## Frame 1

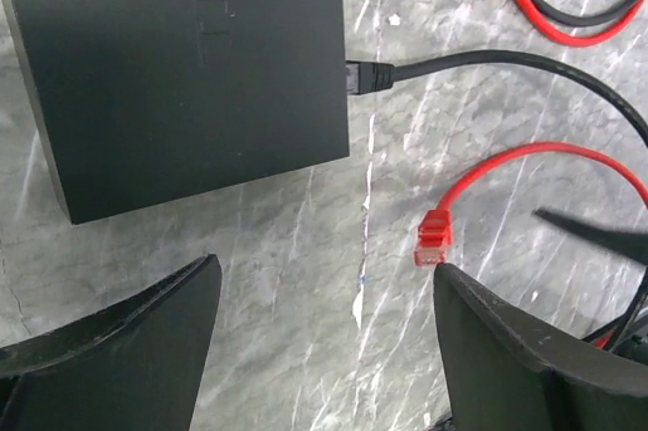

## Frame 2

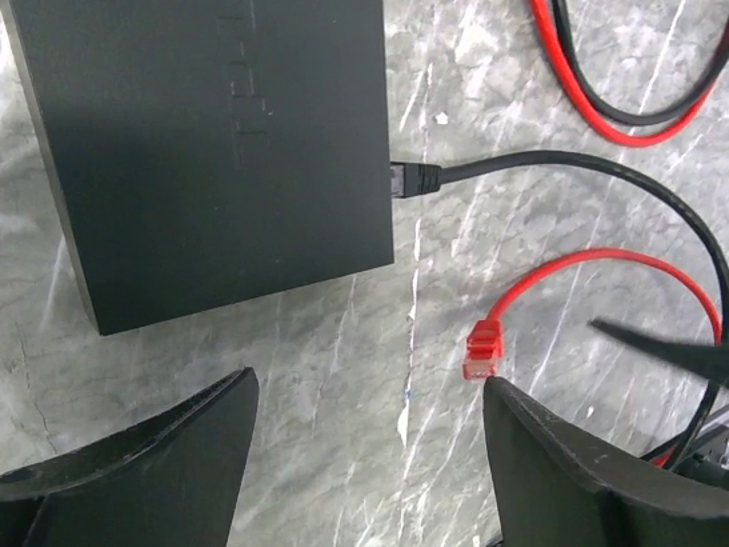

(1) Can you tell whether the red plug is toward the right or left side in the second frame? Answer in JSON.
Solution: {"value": "right"}
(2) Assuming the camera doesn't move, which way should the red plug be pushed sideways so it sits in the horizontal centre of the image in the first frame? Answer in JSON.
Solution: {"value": "left"}
